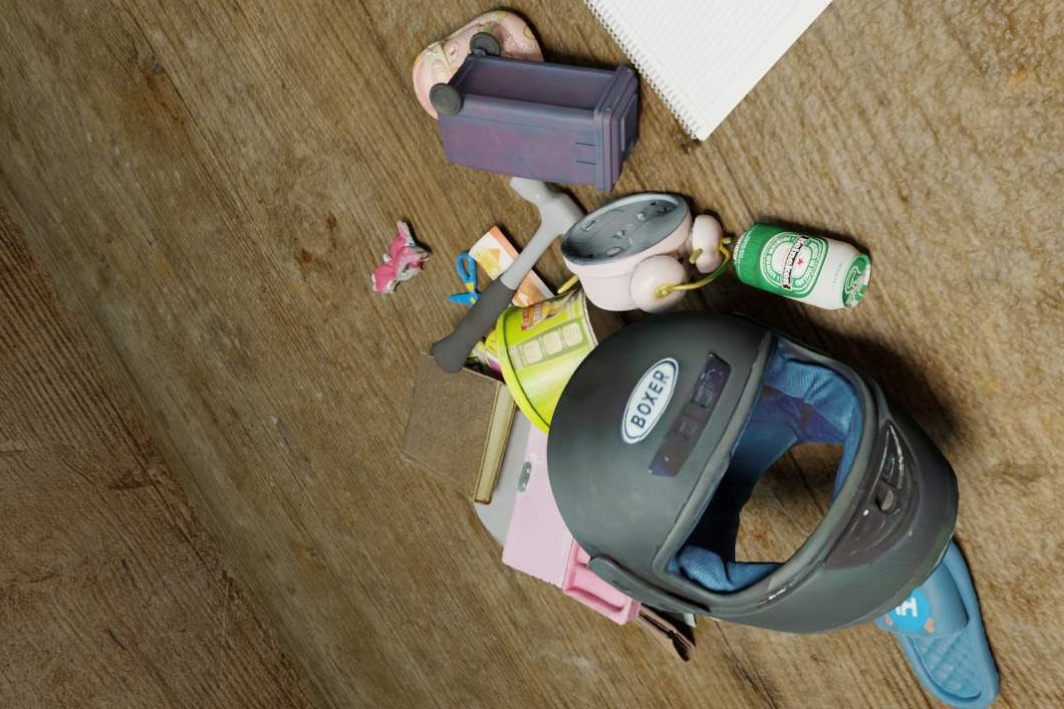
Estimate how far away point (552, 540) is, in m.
0.977
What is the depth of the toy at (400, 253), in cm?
115.2
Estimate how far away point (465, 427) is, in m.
1.118
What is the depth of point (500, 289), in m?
0.983
